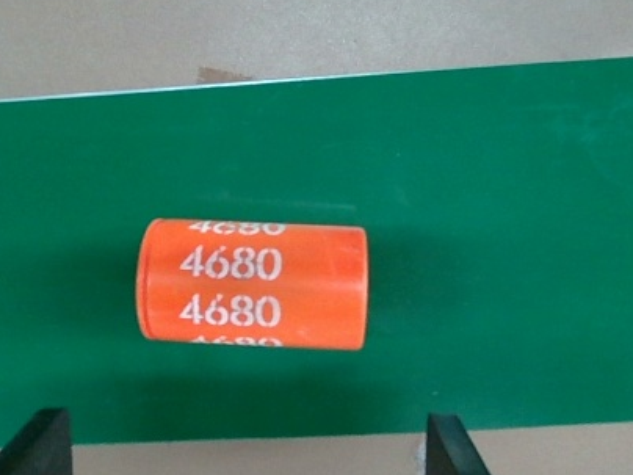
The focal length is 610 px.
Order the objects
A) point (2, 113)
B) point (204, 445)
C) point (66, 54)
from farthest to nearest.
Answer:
point (204, 445)
point (66, 54)
point (2, 113)

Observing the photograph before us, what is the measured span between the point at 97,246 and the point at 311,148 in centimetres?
9.6

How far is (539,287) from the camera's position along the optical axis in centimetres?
24.9

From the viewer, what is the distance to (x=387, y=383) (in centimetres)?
25.6

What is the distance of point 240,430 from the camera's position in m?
0.258

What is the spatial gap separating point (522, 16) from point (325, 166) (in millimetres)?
141

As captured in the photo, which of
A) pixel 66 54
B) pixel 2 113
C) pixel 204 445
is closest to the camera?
pixel 2 113

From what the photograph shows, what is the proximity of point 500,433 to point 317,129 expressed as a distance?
20.3 centimetres

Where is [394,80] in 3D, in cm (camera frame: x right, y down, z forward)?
(3.0, -6.2, 23.6)

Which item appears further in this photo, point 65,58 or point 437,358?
point 65,58

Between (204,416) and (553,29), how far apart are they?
248 millimetres

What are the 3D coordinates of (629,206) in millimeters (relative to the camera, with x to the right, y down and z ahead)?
(124, -13, 244)

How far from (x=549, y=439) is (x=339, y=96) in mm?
224

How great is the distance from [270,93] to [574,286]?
145mm

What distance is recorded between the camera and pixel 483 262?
9.76 inches

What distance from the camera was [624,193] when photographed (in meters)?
0.243

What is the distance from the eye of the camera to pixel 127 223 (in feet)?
0.805

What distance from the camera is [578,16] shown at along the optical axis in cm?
30.0

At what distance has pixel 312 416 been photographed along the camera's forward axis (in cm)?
25.7

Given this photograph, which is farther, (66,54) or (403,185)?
(66,54)

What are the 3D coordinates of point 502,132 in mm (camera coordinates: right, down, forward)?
(73, -41, 240)

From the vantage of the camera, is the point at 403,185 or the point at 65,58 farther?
the point at 65,58

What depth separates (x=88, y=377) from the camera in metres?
0.255
